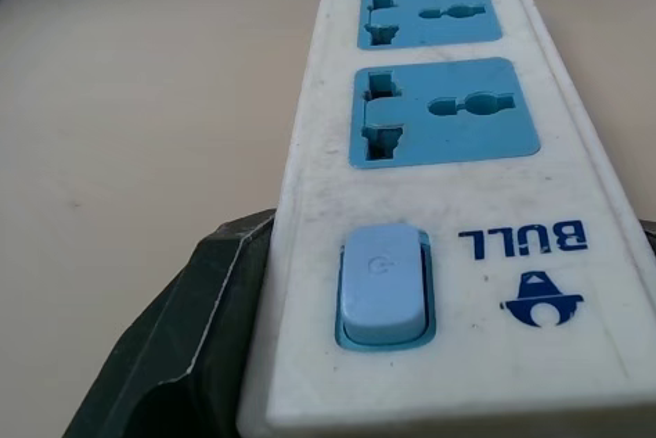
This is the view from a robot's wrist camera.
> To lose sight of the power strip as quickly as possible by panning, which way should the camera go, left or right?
left
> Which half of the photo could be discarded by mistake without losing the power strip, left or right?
left
